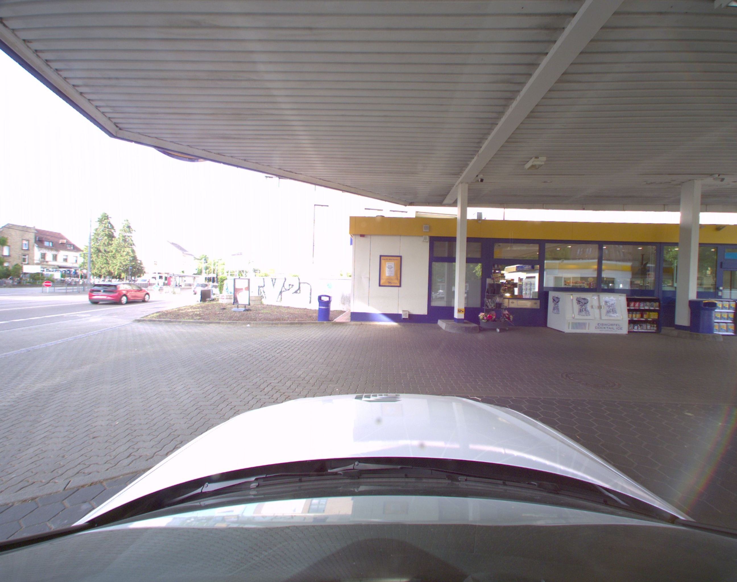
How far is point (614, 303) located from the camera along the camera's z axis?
8.27 m

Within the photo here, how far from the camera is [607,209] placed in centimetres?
1059

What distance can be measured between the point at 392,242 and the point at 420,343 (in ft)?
13.1

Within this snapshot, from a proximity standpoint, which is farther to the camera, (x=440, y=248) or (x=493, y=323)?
(x=440, y=248)

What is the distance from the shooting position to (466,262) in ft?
30.6

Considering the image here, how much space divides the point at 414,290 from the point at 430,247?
5.06ft

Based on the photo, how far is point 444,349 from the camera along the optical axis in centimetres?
629

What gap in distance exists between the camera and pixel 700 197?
9557mm

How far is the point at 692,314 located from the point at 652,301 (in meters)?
0.94

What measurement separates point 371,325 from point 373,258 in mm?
2228

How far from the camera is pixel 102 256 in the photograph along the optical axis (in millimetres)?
62627

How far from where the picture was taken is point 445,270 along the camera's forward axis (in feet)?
30.9

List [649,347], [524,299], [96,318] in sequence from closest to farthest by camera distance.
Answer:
[649,347] → [524,299] → [96,318]

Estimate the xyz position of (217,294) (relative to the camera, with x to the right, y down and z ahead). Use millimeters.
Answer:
(-13064, 423, 23136)

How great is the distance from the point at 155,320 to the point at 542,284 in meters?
14.3

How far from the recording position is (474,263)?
9345 mm

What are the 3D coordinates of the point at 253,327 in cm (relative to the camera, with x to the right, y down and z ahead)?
(-401, 125, 921)

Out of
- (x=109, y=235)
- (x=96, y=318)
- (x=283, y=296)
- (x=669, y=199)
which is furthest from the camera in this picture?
(x=109, y=235)

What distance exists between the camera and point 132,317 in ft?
43.2

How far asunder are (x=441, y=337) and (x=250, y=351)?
4677 mm

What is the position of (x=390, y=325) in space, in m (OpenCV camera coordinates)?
(0.54, 1.15, 8.86)

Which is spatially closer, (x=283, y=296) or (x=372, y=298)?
(x=372, y=298)

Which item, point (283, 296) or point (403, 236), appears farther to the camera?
point (283, 296)
